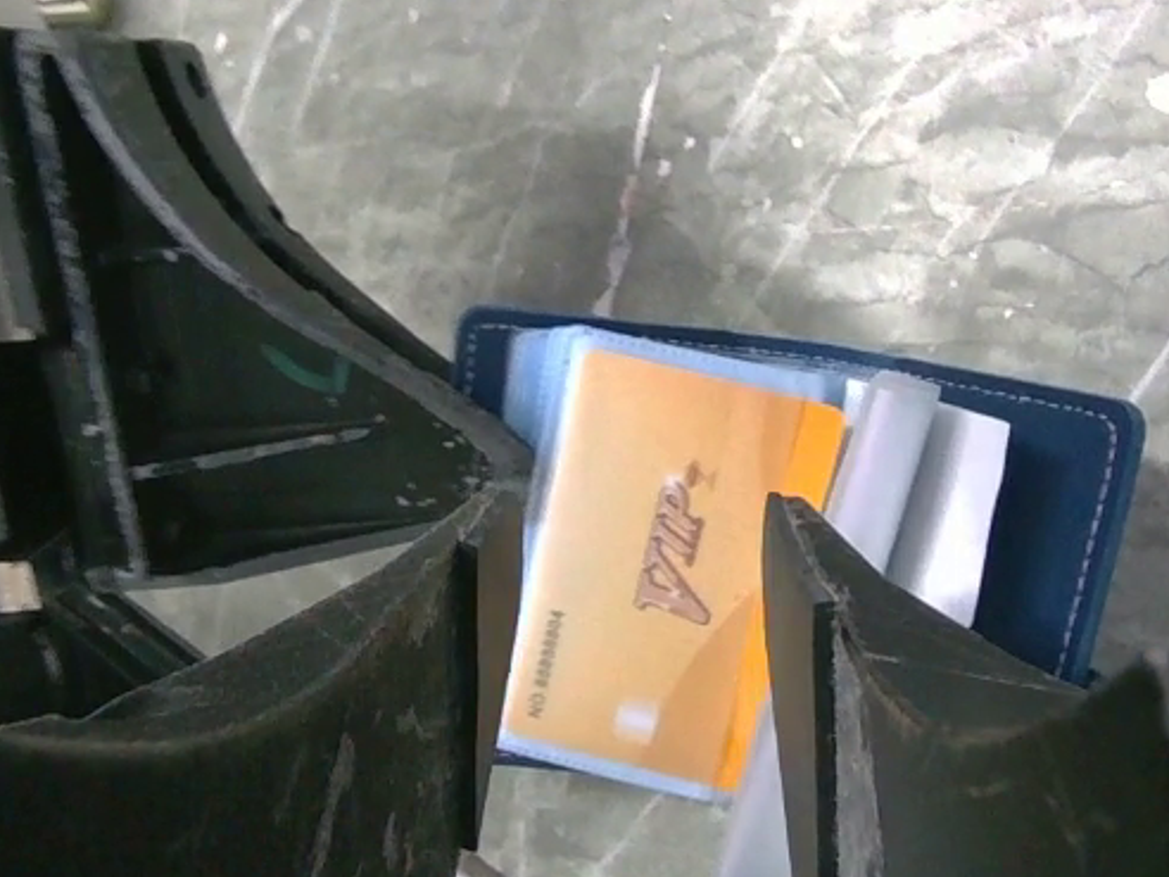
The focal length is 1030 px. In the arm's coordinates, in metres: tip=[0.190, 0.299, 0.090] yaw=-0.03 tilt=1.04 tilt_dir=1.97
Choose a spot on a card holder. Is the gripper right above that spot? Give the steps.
Card holder: pixel (1077, 431)
Spot straight below the gripper: (883, 489)
Offset right in the image ≈ 0.043 m
Offset up in the image ≈ 0.012 m
Image right, in the arm's axes = (cos(yaw), sin(yaw)) = (cos(-0.03), sin(-0.03)) = (1.000, -0.030)
Image up, in the arm's axes = (-sin(yaw), cos(yaw)) = (0.030, 1.000)
Move = offset right · image right + offset up · image up = 0.043 · (1.000, -0.030) + 0.012 · (0.030, 1.000) = (0.043, 0.011) m
Goal = tip + move = (0.190, 0.299) + (0.043, 0.011) = (0.233, 0.310) m
Distance to move = √(0.043² + 0.011²) = 0.044 m
Lined up (within 0.02 m)? 0.044 ≥ 0.02, so no
